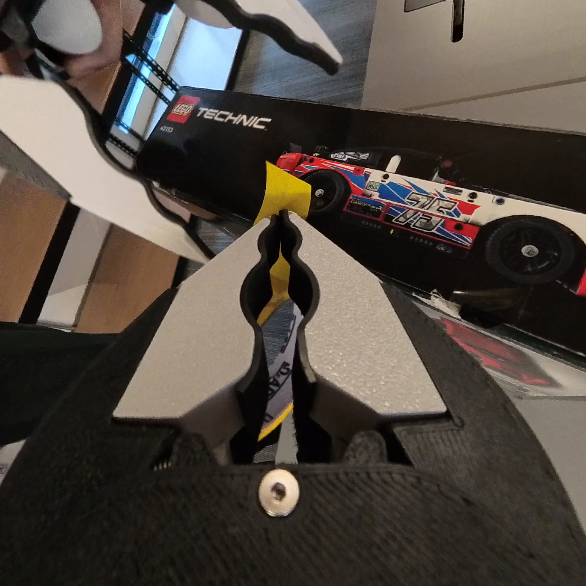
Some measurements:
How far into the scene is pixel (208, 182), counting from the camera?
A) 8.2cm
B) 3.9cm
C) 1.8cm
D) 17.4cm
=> D) 17.4cm
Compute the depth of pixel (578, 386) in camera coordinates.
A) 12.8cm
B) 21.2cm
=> A) 12.8cm
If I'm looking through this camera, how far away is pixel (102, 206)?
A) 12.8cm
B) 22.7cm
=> A) 12.8cm
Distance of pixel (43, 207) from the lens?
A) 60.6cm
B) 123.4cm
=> B) 123.4cm
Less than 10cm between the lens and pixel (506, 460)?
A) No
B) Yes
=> B) Yes
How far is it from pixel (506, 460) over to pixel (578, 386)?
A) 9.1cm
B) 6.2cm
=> A) 9.1cm
